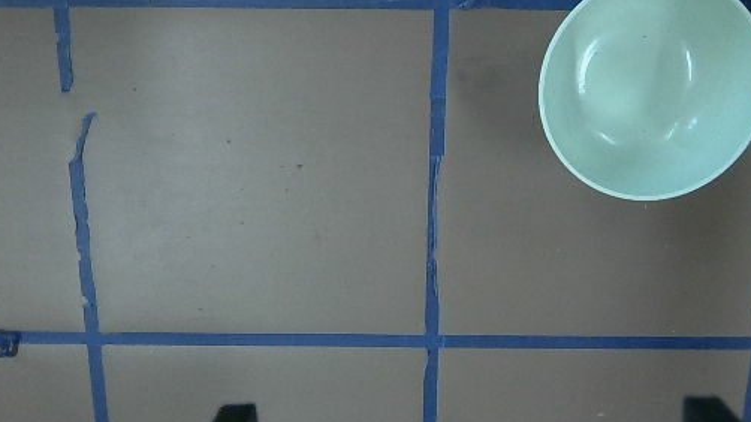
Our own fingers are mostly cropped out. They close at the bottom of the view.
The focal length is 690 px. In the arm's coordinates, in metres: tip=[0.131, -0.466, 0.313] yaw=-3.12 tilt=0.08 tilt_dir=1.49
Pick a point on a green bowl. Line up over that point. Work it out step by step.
Green bowl: at (654, 87)
Where the gripper would land: (437, 167)
Offset right in the picture ≈ 0.144 m
Offset up in the picture ≈ 0.054 m
Picture right, in the arm's axes = (cos(yaw), sin(yaw)) = (cos(-3.12), sin(-3.12)) = (-1.000, -0.022)
Picture up, in the arm's axes = (-sin(yaw), cos(yaw)) = (0.022, -1.000)
Move = offset right × picture right + offset up × picture up = 0.144 × (-1.000, -0.022) + 0.054 × (0.022, -1.000) = (-0.143, -0.057) m
New position = tip + move = (0.131, -0.466) + (-0.143, -0.057) = (-0.012, -0.523) m
Length of the move = √((-0.143)² + (-0.057)²) = 0.154 m
Already lined up (within 0.02 m)? 0.154 ≥ 0.02, so no
